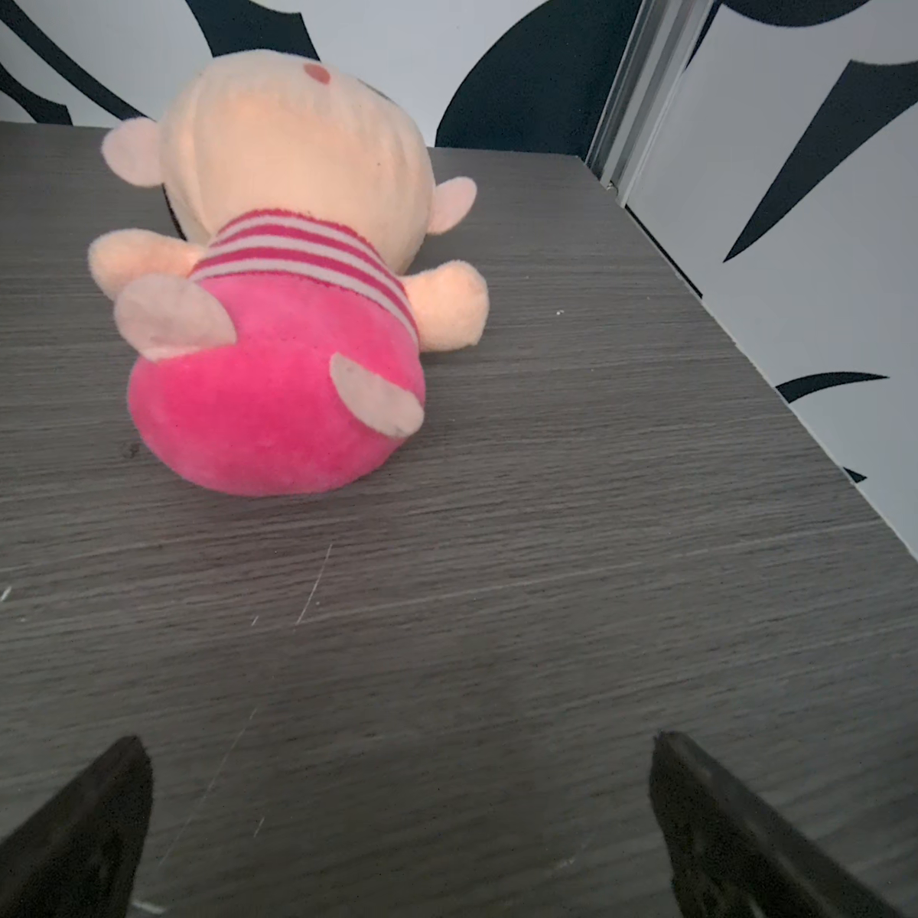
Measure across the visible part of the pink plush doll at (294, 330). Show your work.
Physical size ≈ 15.6 cm
Endpoints: (263, 50), (312, 492)
Size in the image = sqrt((312 - 263)^2 + (492 - 50)^2) = 445 px
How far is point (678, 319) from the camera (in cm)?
29.2
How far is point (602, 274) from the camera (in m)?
0.312
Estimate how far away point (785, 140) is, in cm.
32.0
